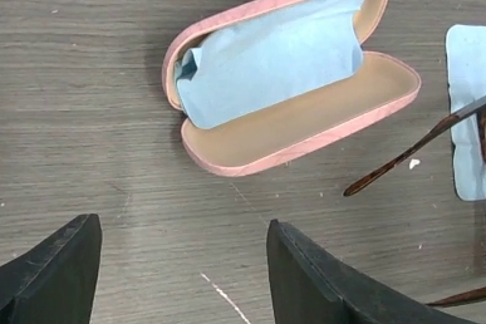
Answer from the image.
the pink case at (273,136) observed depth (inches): 11.5
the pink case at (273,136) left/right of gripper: right
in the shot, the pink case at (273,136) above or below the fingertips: above
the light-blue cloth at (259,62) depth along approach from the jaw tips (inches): 6.7
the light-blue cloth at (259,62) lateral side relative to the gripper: right
